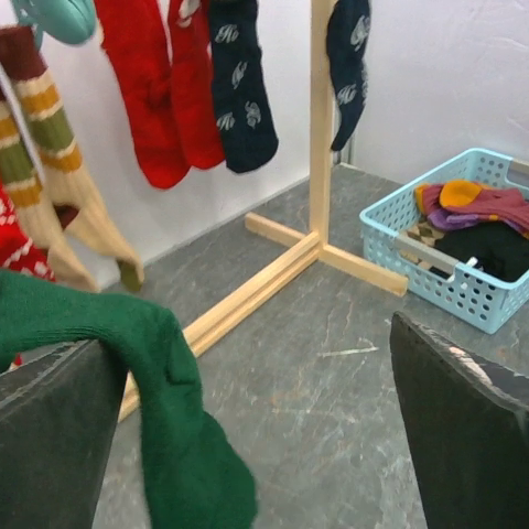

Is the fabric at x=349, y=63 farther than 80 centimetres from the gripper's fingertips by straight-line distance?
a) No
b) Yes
a
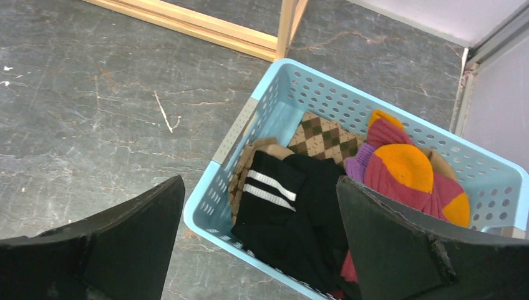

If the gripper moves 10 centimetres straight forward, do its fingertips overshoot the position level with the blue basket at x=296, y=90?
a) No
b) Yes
a
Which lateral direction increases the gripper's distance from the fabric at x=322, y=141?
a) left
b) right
a
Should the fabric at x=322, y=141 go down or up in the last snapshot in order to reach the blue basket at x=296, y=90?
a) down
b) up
b
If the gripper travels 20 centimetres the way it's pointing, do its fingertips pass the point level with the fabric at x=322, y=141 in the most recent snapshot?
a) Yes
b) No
a
